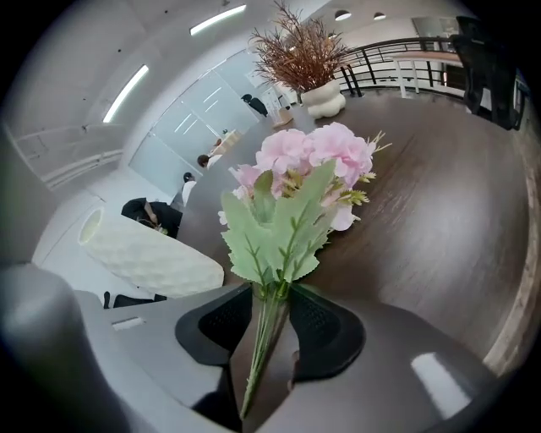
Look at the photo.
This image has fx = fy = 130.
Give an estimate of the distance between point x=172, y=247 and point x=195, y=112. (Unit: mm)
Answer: My estimate is 3710 millimeters.
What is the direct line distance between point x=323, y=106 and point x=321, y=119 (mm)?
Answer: I get 43 millimeters.
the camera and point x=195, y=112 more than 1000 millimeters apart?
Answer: yes
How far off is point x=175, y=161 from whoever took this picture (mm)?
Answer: Point x=175, y=161 sits about 2647 millimeters away.
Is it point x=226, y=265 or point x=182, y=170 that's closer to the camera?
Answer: Closer: point x=226, y=265
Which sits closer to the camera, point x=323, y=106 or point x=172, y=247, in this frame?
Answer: Point x=172, y=247 is nearer the lens.
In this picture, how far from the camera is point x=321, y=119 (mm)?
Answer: Estimated at 274 millimeters.
